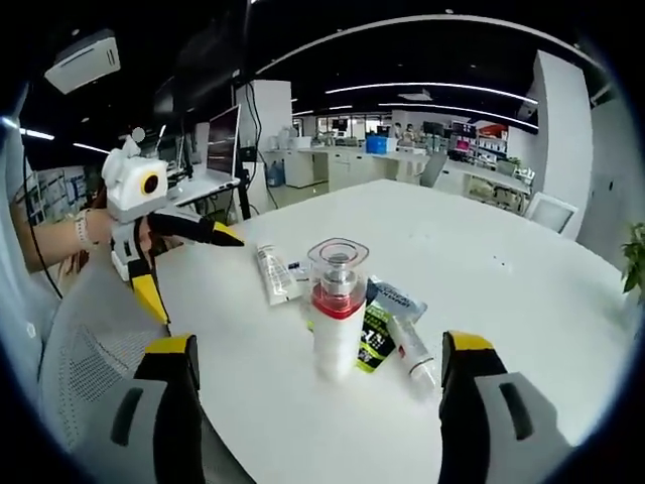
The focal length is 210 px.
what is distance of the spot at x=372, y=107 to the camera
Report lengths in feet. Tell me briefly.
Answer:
Around 16.1 feet.
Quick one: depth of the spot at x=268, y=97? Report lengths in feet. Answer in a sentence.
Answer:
I'd estimate 12.0 feet.
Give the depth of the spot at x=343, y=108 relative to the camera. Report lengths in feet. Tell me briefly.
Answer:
Estimated at 16.7 feet.
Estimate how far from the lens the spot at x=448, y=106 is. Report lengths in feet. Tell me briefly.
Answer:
About 12.8 feet.
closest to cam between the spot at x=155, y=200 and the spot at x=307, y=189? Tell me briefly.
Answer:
Closer: the spot at x=155, y=200
